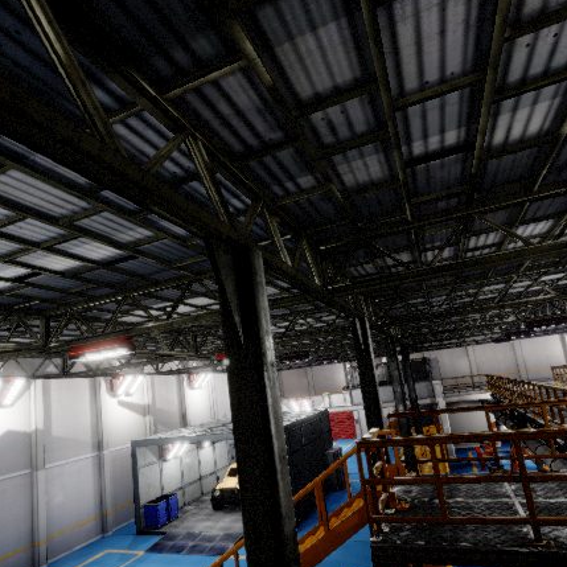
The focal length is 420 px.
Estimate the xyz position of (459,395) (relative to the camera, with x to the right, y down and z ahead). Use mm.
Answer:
(12499, 8175, 30986)

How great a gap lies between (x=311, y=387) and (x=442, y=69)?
44.3m

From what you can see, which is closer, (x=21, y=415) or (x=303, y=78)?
(x=303, y=78)

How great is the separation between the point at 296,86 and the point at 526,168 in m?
4.36

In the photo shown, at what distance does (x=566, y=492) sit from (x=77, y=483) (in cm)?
2006

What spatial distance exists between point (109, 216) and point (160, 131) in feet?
7.30

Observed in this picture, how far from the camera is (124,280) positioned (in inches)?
371

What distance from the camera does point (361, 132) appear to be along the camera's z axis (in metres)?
5.08

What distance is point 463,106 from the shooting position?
16.1 feet

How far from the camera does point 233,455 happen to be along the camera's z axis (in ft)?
108

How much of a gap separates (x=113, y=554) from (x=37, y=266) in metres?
15.9

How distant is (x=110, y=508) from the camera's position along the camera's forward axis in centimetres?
2055

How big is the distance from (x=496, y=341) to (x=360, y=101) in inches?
1357

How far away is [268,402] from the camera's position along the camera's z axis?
14.2ft

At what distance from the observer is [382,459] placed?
23.9 feet

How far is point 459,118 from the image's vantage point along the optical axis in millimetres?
5116

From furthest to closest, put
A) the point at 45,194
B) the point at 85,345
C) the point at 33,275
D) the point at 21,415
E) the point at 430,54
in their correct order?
the point at 21,415 → the point at 85,345 → the point at 33,275 → the point at 45,194 → the point at 430,54

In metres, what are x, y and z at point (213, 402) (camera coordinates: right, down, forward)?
(-5.62, 9.46, 32.54)

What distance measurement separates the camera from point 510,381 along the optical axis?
19.5 metres

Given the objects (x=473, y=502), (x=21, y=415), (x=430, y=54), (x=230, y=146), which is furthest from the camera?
(x=21, y=415)

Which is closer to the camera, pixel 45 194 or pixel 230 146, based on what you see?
pixel 230 146

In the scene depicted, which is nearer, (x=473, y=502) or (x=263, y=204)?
(x=263, y=204)

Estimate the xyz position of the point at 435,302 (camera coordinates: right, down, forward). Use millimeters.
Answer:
(6411, 857, 18609)
